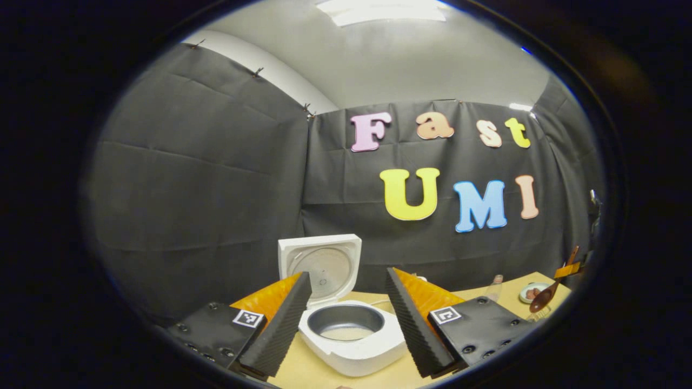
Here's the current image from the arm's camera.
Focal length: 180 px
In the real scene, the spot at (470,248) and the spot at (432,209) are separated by 14.2 inches, point to point.
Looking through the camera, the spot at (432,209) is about 34.5 inches away.
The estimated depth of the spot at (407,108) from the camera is 41.9 inches.
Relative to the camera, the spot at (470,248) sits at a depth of 30.4 inches.
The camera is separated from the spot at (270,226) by 35.7 inches.
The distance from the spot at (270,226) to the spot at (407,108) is 50.7 inches.
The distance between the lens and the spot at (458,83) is 63.7 inches.
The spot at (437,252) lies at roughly 32.9 inches from the camera.
